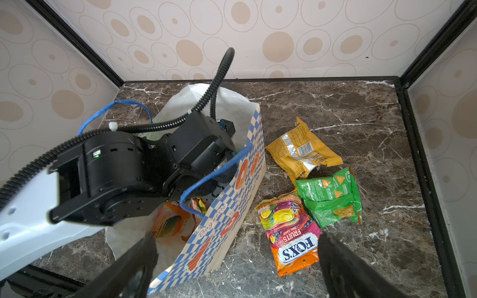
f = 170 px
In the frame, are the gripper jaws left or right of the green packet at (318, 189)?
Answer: Left.
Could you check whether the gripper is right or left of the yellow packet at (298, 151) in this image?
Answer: Left.
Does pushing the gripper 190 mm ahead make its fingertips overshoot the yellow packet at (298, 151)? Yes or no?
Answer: No.
